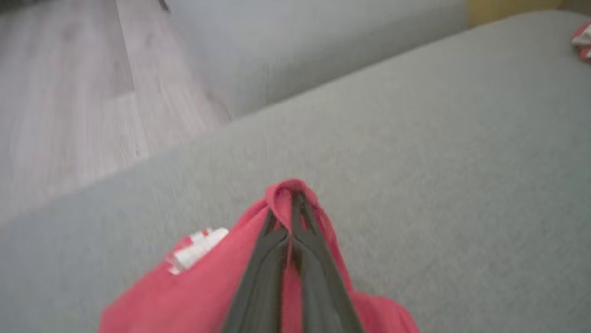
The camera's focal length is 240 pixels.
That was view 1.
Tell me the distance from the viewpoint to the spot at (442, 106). The distance from the camera to the spot at (442, 106) is 9.9 inches.
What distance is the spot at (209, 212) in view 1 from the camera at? Measured from the camera, the spot at (209, 212) in view 1 is 7.5 inches away.
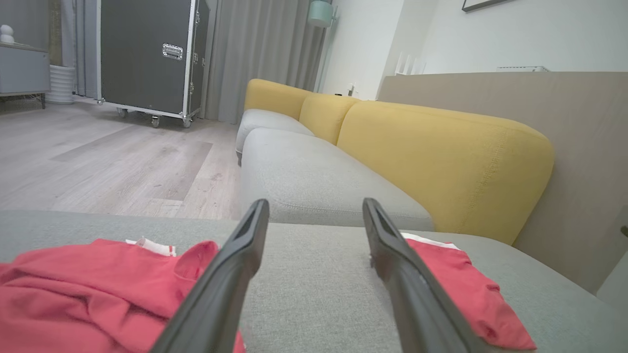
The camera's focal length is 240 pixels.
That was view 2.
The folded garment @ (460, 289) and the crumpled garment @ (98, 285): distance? The estimated distance from the crumpled garment @ (98, 285) to the folded garment @ (460, 289) is 14.0 inches.
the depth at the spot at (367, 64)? Along the camera's viewing axis, the spot at (367, 64) is 81.6 inches out.
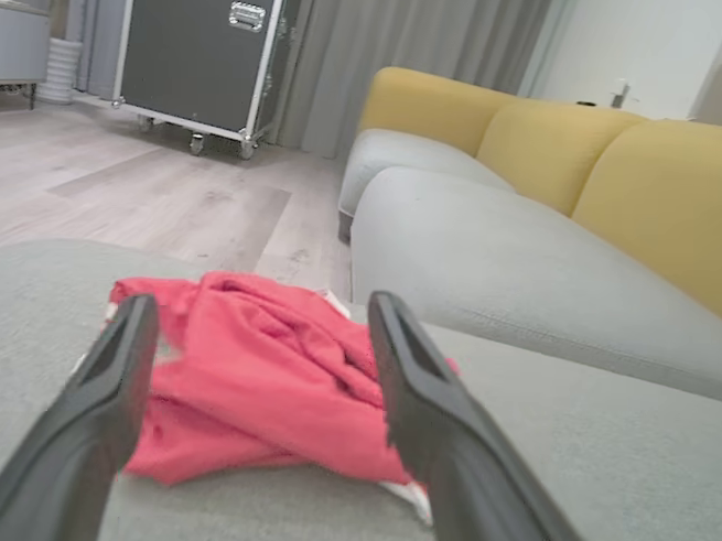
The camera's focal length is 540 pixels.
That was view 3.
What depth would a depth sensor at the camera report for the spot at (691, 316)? The camera's distance to the spot at (691, 316) comes out to 34.8 inches.
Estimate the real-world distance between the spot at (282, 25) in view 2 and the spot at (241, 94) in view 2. Measured in 3D, the distance from the spot at (282, 25) in view 2 to the spot at (241, 94) in view 2 is 41.8 inches.
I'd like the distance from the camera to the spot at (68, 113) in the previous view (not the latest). The spot at (68, 113) in the previous view (not the latest) lies at roughly 77.5 inches from the camera.
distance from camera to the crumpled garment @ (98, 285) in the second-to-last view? Seen from the camera, the crumpled garment @ (98, 285) in the second-to-last view lies at a depth of 6.3 inches.
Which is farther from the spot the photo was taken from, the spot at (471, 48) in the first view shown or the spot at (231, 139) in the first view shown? Of the spot at (471, 48) in the first view shown and the spot at (231, 139) in the first view shown, the one farther from the camera is the spot at (471, 48) in the first view shown.
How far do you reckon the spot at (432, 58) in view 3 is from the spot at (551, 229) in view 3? The 3D distance between the spot at (432, 58) in view 3 and the spot at (551, 229) in view 3 comes to 107.0 inches.
